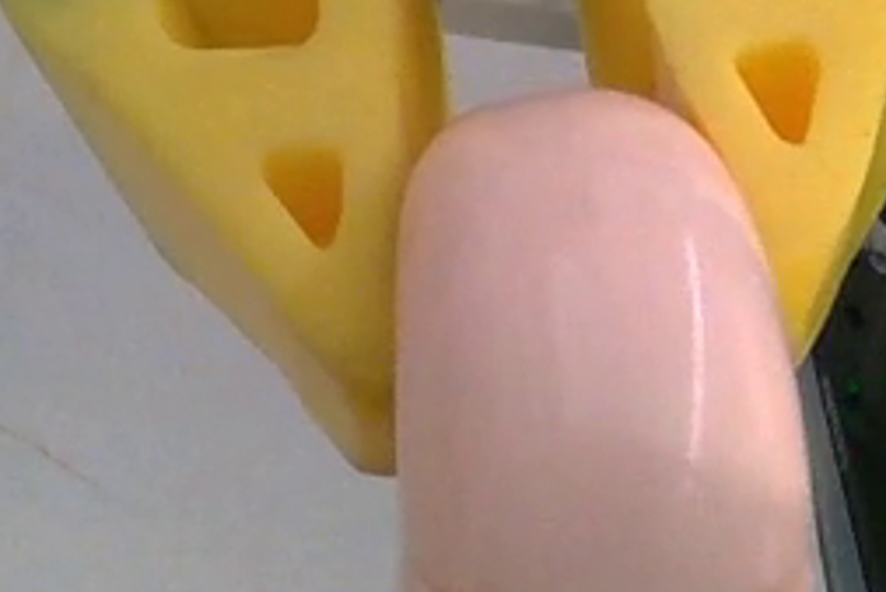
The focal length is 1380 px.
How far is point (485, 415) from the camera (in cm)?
6.7
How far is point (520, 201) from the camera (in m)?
0.072
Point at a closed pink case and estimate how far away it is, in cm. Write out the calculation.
Position in the image: (583, 551)
Endpoints: (402, 532), (812, 536)
Span in the image = sqrt((812 - 402)**2 + (536 - 532)**2) = 410 px
Actual span ~ 2.0 cm
Depth = focal length * actual span / span in the image = 1380 * 2.0 / 410 = 6.7 cm
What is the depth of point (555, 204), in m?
0.071
